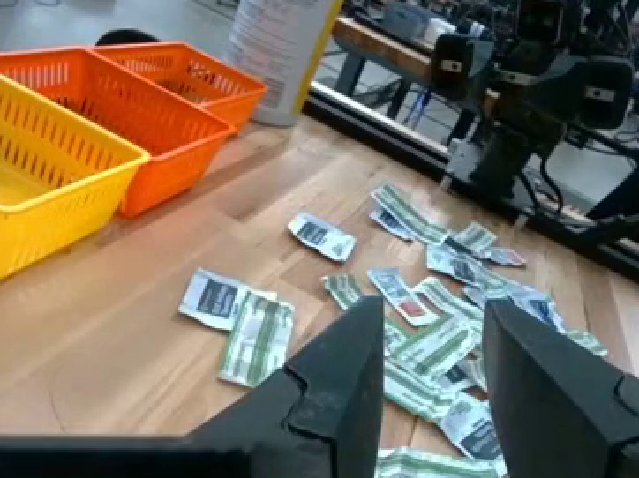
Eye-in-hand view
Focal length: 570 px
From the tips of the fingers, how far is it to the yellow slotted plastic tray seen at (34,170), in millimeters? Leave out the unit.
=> 370
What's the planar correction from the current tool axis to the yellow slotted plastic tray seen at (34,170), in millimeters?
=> 245 to the left; 33 down
